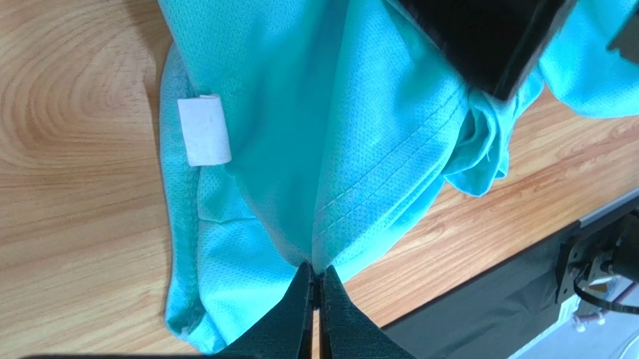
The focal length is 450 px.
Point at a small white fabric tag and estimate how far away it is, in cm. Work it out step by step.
Pixel: (200, 111)
Endpoints: (199, 97), (210, 164)
Span in the image = √((210 − 199)² + (164 − 97)²) = 68 px
Actual span ≈ 2.4 cm
Distance from the camera = focal length × actual span ÷ span in the image = 450 × 2.4 ÷ 68 = 15.9 cm
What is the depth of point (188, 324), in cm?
19.6
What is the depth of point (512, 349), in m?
0.412
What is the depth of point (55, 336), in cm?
16.9
